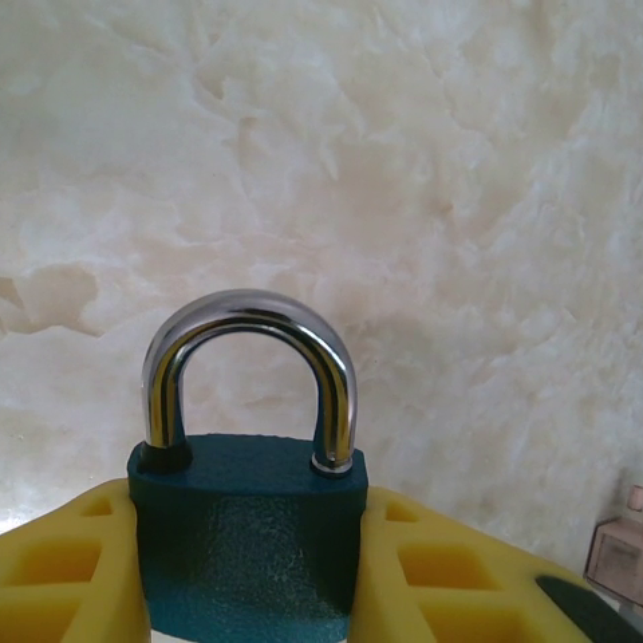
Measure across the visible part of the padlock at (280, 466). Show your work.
True span ≈ 3.7 cm
Edge pixels: (127, 466), (365, 466)
Span in pixels = 365 - 127 = 238 px
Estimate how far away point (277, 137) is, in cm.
23.6
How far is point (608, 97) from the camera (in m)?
0.361
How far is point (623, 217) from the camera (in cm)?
39.9
